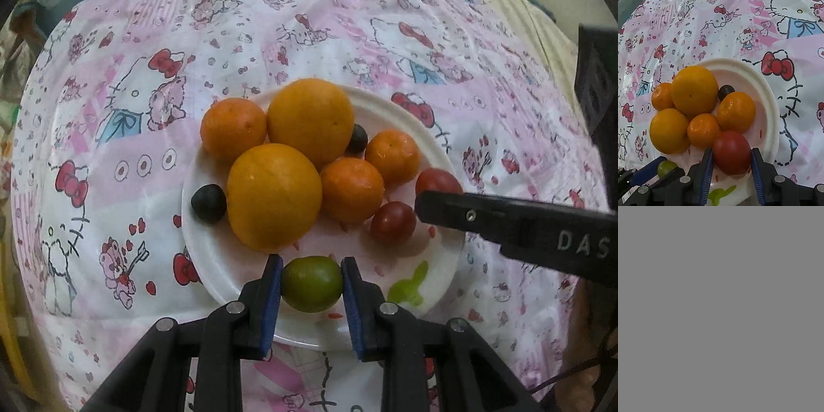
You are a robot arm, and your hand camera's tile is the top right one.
[INFO] the large tomato near column 731, row 152 est. width: 1.2 inches.
